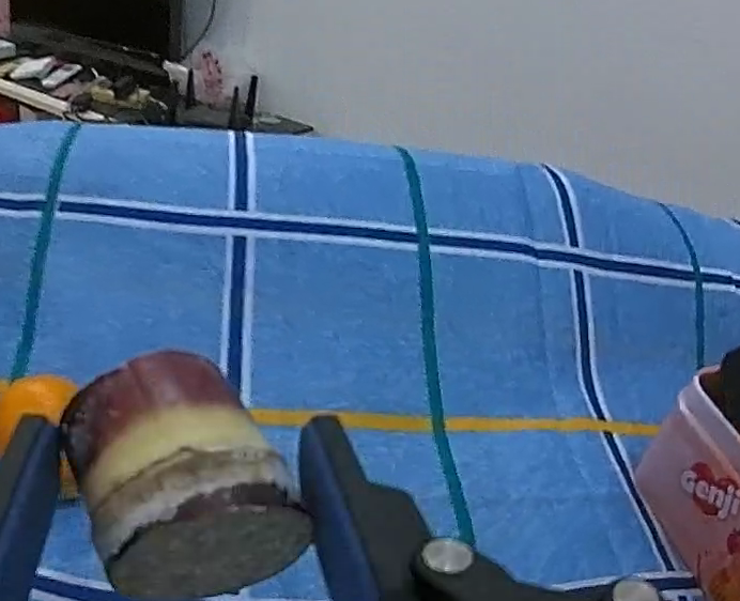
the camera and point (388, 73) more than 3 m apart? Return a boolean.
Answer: false
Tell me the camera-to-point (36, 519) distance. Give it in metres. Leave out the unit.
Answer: 0.088
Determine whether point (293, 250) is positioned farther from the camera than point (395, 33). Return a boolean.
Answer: false
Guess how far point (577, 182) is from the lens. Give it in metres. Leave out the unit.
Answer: 0.321
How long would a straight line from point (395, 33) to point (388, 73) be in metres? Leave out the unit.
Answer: 0.093
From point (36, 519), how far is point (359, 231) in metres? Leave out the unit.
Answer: 0.204
